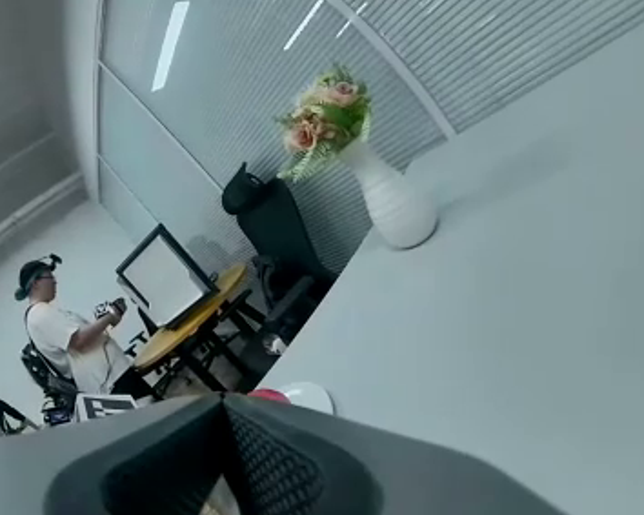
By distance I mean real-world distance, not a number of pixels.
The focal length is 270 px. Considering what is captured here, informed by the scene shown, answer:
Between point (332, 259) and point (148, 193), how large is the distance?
171.3cm

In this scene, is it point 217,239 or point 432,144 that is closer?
point 432,144

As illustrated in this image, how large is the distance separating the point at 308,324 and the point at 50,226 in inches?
157.60

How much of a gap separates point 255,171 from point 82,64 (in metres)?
1.608

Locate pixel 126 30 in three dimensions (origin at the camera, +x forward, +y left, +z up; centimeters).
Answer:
(99.3, 95.2, 129.2)

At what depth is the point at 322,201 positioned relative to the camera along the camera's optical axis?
4.173ft

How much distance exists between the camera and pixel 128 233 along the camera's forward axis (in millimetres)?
2967

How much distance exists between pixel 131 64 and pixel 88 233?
2681 mm

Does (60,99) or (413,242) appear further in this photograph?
(60,99)

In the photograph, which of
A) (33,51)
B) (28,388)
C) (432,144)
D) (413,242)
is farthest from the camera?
(28,388)

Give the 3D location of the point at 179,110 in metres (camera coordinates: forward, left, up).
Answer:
(1.264, 0.732, 0.832)

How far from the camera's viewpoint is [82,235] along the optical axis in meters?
2.689

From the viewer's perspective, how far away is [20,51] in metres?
1.205

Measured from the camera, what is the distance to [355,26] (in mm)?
738

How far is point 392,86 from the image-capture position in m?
0.832

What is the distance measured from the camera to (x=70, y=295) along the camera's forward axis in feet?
7.973

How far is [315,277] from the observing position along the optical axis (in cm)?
122.2
